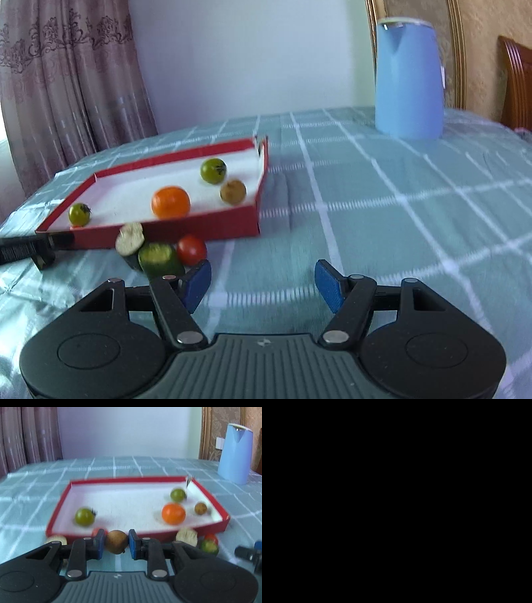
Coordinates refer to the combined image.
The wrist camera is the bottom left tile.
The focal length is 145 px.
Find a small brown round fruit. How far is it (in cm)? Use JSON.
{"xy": [116, 542], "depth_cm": 12.8}
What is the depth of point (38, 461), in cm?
95.6
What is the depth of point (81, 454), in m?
1.258
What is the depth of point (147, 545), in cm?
9.4
